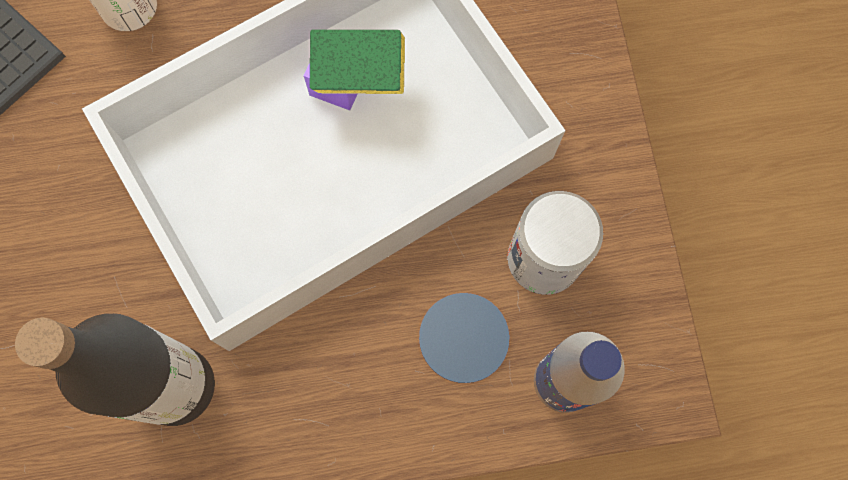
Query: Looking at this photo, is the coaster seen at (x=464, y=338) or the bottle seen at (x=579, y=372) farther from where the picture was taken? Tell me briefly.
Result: It would be the coaster.
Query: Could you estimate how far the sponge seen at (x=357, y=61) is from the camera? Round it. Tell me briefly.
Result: The camera is 80cm from the sponge seen at (x=357, y=61).
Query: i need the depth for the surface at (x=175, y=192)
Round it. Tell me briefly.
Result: I'd estimate 86cm.
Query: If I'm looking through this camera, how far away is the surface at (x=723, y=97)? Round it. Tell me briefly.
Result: The camera is 175cm from the surface at (x=723, y=97).
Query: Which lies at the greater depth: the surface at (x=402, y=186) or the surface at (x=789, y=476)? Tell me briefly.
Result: It's the surface at (x=789, y=476).
